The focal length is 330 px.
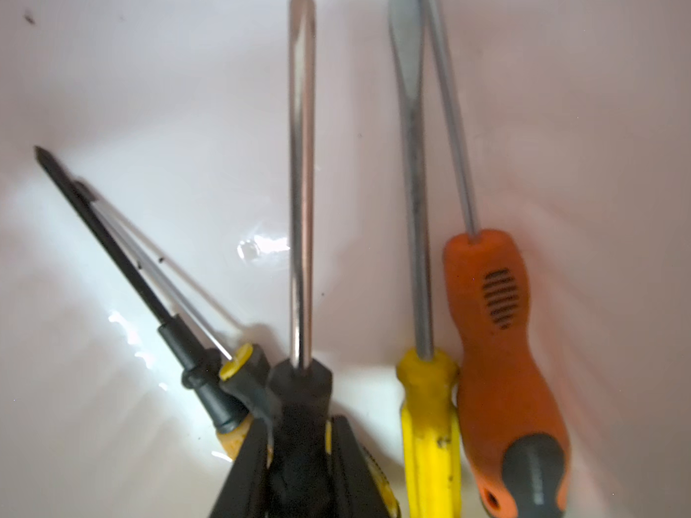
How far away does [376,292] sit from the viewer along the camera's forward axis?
0.372 ft

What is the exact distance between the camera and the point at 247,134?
9.4 centimetres

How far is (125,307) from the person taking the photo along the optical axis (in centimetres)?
11.5

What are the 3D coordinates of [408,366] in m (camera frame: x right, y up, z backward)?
(0.020, -0.033, -0.115)

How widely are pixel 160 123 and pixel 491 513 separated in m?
0.14

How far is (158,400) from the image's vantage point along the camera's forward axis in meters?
0.12

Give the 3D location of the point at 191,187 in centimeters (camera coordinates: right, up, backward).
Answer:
(-4.9, 2.1, -9.9)

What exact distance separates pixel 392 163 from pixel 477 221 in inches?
1.15

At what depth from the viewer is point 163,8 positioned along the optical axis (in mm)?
81

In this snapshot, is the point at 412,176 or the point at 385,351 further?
the point at 385,351

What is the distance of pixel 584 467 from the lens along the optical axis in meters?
0.12

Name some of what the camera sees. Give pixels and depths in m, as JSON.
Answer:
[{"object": "orange-handled screwdriver", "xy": [505, 360], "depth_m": 0.099}]

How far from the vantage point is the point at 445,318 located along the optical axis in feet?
0.38

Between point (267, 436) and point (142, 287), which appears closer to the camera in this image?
point (267, 436)

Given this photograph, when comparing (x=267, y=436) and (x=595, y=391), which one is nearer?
(x=267, y=436)

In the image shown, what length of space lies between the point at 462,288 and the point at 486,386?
2.7 cm

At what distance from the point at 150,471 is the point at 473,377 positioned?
0.12 m

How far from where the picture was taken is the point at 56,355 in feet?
0.34
